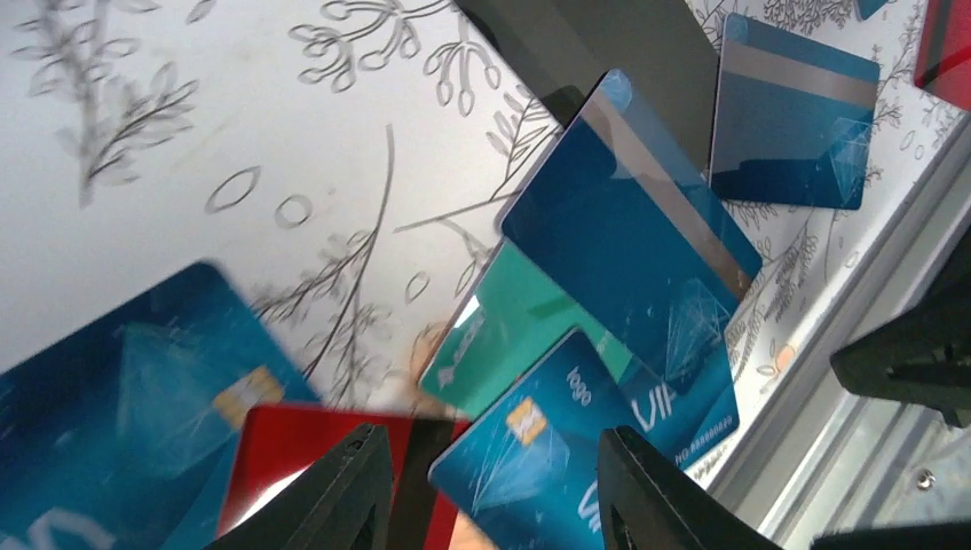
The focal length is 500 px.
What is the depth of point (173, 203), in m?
0.089
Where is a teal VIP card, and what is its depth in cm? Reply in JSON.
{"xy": [520, 312], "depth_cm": 12.5}
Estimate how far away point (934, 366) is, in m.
0.145
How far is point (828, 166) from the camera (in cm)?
17.5
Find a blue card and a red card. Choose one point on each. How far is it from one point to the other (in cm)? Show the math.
Blue card: at (797, 86), depth ~ 16.1 cm
Red card: at (291, 432), depth ~ 10.3 cm
Gap across the image ~ 17.1 cm
Depth gap = 16.1 - 10.3 = 5.8 cm
Total distance = sqrt(gap across the image**2 + depth gap**2) = sqrt(17.1**2 + 5.8**2) = 18.1 cm
